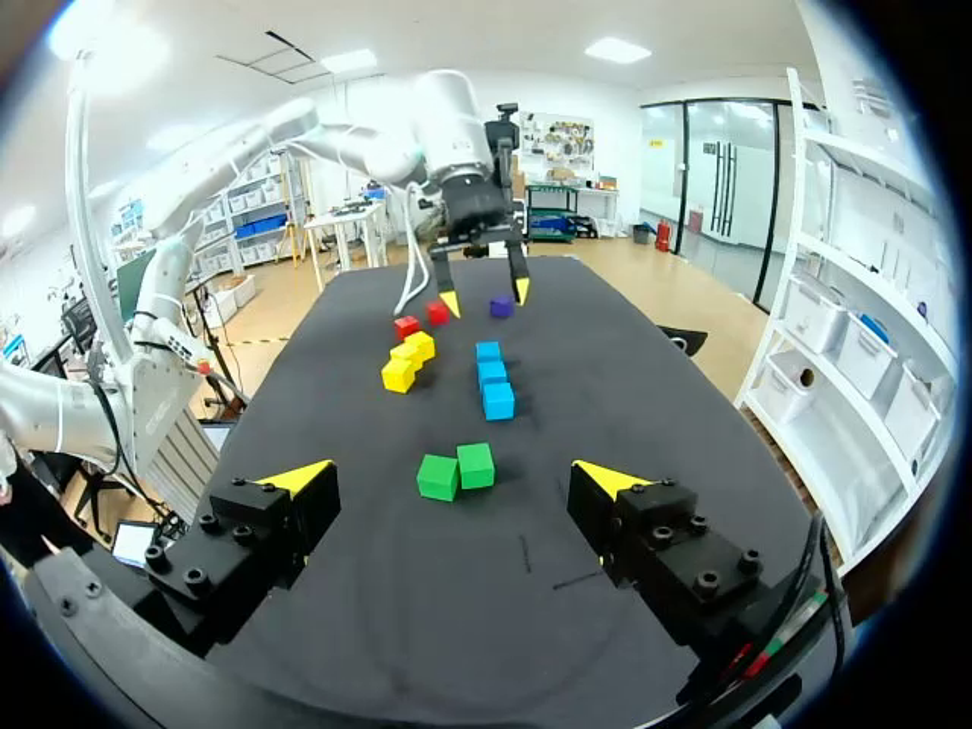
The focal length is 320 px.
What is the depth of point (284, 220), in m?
3.699
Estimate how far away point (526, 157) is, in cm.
388.8
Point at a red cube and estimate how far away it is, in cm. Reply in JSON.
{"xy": [406, 325], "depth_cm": 49.3}
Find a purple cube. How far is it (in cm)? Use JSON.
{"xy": [501, 307], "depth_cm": 55.6}
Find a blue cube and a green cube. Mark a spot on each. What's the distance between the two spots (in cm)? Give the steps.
Blue cube: pixel (497, 395), depth ≈ 34.9 cm
Green cube: pixel (477, 471), depth ≈ 26.6 cm
Gap in the image plane ≈ 6.2 cm
Depth gap = 34.9 − 26.6 = 8.3 cm
Total distance = √(gap in the image plane² + depth gap²) = √(6.2² + 8.3²) = 10.4 cm
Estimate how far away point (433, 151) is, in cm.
37.1
